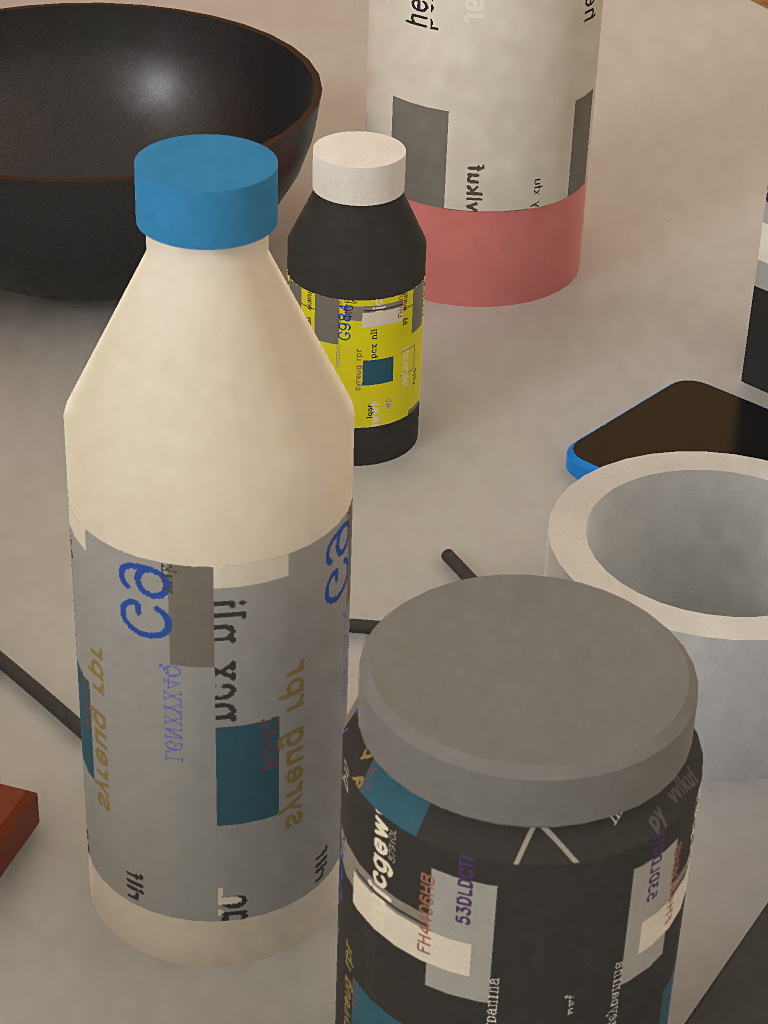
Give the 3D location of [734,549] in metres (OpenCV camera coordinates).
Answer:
(0.107, 0.011, 0.654)

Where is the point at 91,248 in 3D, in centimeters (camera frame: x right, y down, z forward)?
(-10.4, -9.4, 76.6)

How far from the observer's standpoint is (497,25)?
2.533ft

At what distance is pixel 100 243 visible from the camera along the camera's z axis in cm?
76.4

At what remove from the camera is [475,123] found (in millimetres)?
792

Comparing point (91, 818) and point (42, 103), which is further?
point (42, 103)

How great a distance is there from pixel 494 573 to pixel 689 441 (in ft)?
0.327

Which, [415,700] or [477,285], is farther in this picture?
[477,285]

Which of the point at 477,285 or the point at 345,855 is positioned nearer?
the point at 345,855

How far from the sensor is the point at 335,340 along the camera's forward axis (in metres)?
0.705

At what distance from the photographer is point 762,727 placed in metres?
0.585

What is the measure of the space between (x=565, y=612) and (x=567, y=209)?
416 millimetres

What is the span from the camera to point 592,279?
856 mm

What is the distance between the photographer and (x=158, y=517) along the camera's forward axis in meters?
0.459

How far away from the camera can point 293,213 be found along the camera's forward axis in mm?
900

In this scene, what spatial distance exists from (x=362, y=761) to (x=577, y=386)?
0.378 m

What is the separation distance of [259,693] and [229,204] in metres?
0.114
